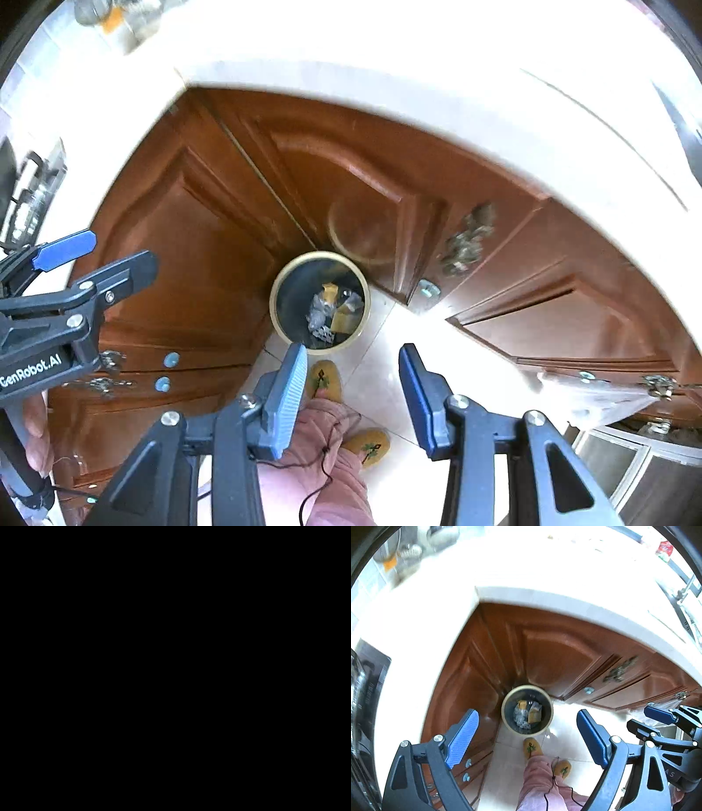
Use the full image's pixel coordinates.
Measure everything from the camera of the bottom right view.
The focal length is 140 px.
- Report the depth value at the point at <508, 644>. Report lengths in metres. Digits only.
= 0.351
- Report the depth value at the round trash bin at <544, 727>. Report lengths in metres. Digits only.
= 0.576
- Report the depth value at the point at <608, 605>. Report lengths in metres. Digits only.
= 0.138
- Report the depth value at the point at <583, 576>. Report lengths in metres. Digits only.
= 0.161
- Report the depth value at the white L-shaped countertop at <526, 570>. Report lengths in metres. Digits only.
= 0.166
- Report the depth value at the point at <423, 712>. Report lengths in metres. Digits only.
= 0.137
